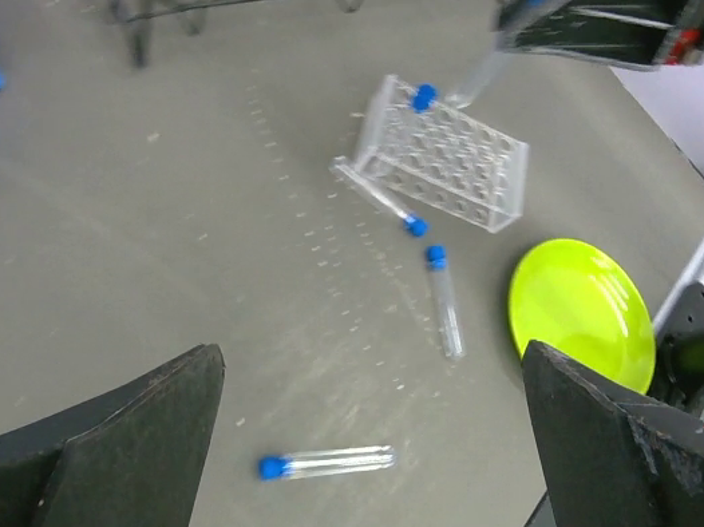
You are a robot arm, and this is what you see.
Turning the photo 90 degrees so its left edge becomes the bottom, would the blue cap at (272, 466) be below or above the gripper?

below

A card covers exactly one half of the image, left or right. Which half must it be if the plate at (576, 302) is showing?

left

